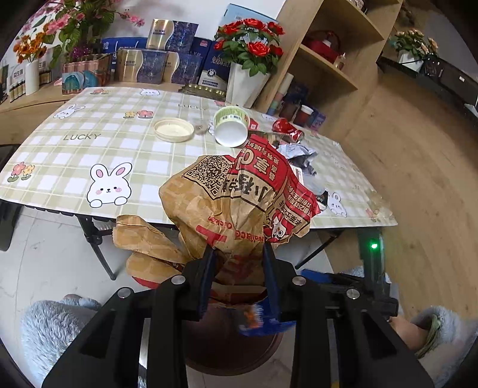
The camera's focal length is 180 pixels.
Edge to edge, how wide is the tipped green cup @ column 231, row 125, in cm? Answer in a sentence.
A gripper closing on the tipped green cup @ column 231, row 125 needs an opening of about 7.3 cm.
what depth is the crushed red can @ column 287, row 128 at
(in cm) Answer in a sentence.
The crushed red can @ column 287, row 128 has a depth from the camera of 55.9 cm.
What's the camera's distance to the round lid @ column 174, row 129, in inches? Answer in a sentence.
Seen from the camera, the round lid @ column 174, row 129 lies at a depth of 14.8 in.
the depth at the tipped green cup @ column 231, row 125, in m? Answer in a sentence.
The camera sees the tipped green cup @ column 231, row 125 at a depth of 0.358 m.
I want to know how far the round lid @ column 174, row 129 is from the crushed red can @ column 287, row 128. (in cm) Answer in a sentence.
The distance separating the round lid @ column 174, row 129 and the crushed red can @ column 287, row 128 is roughly 36.3 cm.
